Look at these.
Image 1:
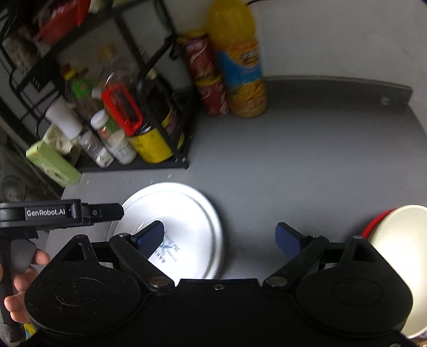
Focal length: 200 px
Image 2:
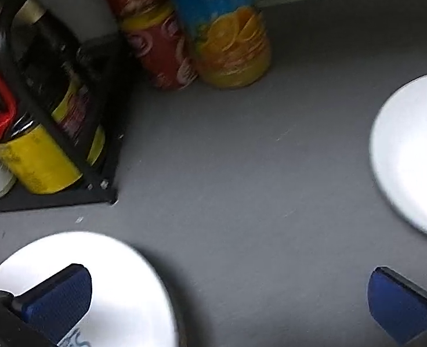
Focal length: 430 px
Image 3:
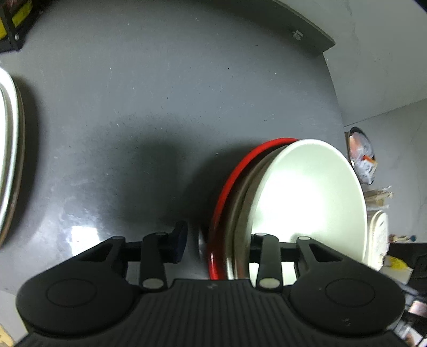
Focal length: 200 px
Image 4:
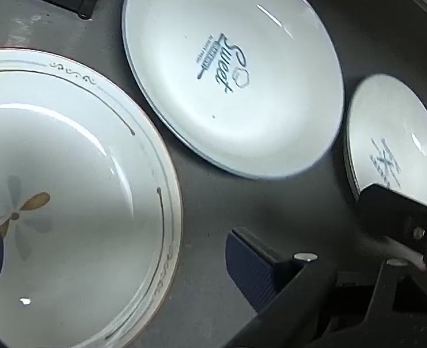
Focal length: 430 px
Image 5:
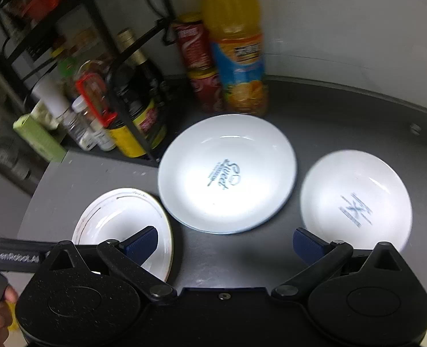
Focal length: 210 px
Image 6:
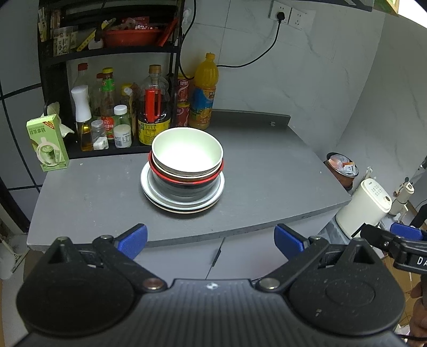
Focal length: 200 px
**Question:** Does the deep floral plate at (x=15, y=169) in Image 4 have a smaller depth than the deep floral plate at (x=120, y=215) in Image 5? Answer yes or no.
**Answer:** yes

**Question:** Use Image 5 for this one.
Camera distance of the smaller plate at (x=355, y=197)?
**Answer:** 25.2 centimetres

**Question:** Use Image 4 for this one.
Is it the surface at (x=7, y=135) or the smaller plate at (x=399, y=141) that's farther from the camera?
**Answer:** the smaller plate at (x=399, y=141)

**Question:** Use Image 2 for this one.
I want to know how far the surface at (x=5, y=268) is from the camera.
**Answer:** 33.6 centimetres

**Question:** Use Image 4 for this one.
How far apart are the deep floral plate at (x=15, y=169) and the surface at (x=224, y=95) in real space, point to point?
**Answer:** 16.9 centimetres

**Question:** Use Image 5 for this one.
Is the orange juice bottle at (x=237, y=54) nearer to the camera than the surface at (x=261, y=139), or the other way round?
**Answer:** the orange juice bottle at (x=237, y=54)

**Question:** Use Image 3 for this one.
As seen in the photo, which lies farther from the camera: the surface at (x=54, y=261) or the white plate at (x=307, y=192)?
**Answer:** the white plate at (x=307, y=192)

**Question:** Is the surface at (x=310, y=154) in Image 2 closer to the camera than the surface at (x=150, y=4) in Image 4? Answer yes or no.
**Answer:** no

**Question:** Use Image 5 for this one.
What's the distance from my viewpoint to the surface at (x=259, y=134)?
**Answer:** 32.2 centimetres

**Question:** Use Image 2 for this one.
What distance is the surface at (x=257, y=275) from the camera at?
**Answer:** 30.7 centimetres

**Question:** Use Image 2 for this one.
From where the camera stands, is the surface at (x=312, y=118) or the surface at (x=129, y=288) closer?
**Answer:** the surface at (x=129, y=288)

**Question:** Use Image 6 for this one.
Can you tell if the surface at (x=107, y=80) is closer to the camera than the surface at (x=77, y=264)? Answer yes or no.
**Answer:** no

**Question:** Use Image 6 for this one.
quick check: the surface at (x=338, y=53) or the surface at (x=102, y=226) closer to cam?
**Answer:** the surface at (x=102, y=226)

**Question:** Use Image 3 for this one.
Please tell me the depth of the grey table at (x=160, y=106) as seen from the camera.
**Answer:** 19.3 centimetres

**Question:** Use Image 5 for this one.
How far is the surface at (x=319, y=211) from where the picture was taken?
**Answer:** 25.5 centimetres

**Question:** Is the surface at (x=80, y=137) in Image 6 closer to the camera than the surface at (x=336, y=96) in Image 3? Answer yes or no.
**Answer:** no

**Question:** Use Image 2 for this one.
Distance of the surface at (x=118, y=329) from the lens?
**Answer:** 30.0 centimetres

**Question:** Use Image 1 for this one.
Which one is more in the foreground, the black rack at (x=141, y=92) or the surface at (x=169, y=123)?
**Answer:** the black rack at (x=141, y=92)

